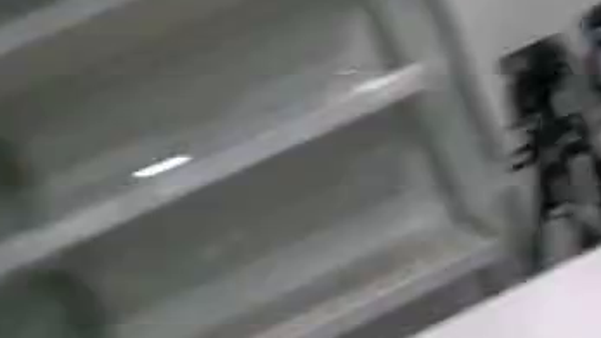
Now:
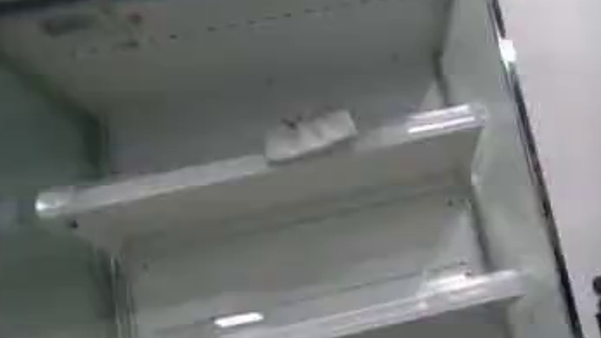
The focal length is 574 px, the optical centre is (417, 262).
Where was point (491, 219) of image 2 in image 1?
[387, 10]
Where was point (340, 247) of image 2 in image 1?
[236, 67]
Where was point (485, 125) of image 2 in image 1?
out of view
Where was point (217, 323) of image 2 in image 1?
[130, 171]
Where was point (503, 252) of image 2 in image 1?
[403, 42]
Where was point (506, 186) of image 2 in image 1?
out of view
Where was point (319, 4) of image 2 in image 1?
out of view
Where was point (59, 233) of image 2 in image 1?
out of view
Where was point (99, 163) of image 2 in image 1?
out of view
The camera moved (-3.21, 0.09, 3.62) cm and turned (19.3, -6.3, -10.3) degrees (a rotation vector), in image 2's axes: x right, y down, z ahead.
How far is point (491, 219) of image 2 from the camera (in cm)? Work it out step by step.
In image 1: (387, 10)
Lens distortion: small
Corrected for the turn = (387, 10) rotated by (-19.3, 6.3, 10.3) degrees = (476, 221)
Parallax in x = 476 - 491 = -15 px
Pixels from centre = 476 - 417 = 59 px
Depth = (focal length × move right - pixels from centre × move ahead) / parallax = (574 × (-3.21) - 59 × 3.62) / (-15) = (-1842.54 - 213.58) / (-15) = -2056.12 / (-15) = 137.1 cm
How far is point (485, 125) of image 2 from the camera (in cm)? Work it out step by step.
In image 1: out of view, so can't triangulate
Depth ≈ 119.4 cm
